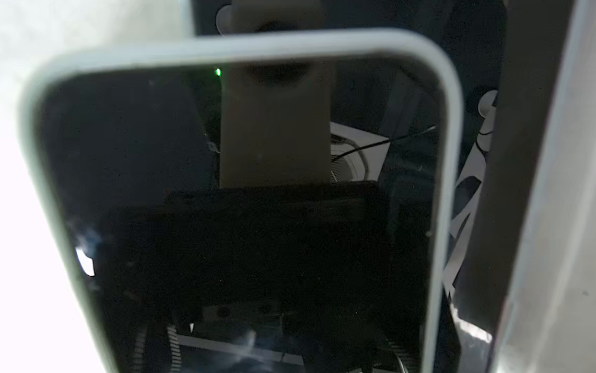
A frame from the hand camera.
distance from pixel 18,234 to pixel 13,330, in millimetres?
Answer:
Best guess: 28 mm.
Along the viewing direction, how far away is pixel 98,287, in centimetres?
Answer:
7.1 cm or so.
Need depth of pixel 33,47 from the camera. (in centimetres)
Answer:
The camera is 7.4 cm from pixel 33,47.
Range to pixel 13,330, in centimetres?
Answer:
Pixel 13,330 sits about 9.5 cm away.
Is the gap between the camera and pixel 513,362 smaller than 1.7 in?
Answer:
No.
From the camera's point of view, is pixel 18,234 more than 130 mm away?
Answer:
No.
